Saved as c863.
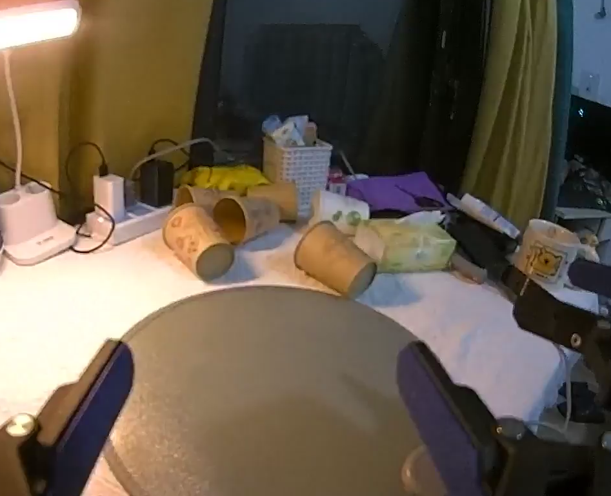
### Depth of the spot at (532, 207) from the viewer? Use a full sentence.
From the lens, the spot at (532, 207) is about 44.4 inches away.

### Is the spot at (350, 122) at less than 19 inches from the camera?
No

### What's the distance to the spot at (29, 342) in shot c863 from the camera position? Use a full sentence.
The spot at (29, 342) in shot c863 is at a depth of 11.7 inches.

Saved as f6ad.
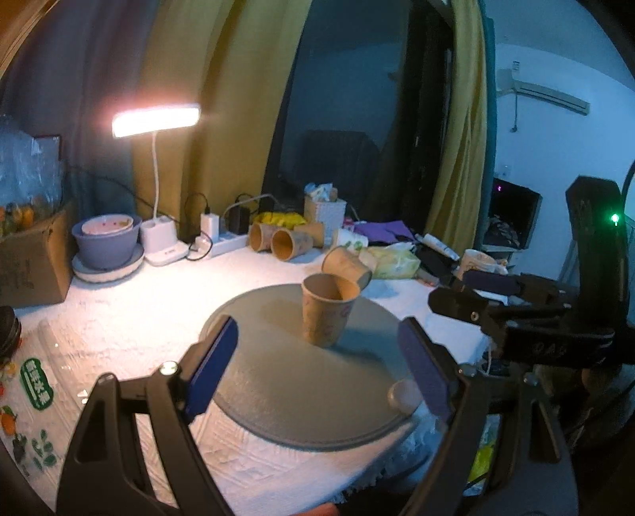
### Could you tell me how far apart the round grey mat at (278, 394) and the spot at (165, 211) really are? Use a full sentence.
As the crow flies, the round grey mat at (278, 394) to the spot at (165, 211) is 18.1 inches.

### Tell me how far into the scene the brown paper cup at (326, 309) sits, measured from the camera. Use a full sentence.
The range from the camera to the brown paper cup at (326, 309) is 11.0 inches.

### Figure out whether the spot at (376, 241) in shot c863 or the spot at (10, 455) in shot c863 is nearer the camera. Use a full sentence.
Comparing the spot at (10, 455) in shot c863 with the spot at (376, 241) in shot c863, the nearer to the camera is the spot at (10, 455) in shot c863.

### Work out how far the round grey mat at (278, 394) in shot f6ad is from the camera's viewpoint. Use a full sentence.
From the lens, the round grey mat at (278, 394) in shot f6ad is about 9.1 inches away.

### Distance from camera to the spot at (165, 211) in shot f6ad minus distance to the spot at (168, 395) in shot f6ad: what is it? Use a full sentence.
How much farther the spot at (165, 211) in shot f6ad is than the spot at (168, 395) in shot f6ad from the camera: 16.3 inches.

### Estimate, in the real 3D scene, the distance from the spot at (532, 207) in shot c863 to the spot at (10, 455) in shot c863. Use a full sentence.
The actual distance between the spot at (532, 207) in shot c863 and the spot at (10, 455) in shot c863 is close to 53.1 inches.

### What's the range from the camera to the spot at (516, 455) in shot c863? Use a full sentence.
The distance between the lens and the spot at (516, 455) in shot c863 is 2.7 inches.

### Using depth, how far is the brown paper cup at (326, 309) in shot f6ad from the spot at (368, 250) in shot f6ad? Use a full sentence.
The direct distance between the brown paper cup at (326, 309) in shot f6ad and the spot at (368, 250) in shot f6ad works out to 12.0 inches.

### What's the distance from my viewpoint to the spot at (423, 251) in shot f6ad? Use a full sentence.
The camera is separated from the spot at (423, 251) in shot f6ad by 24.7 inches.

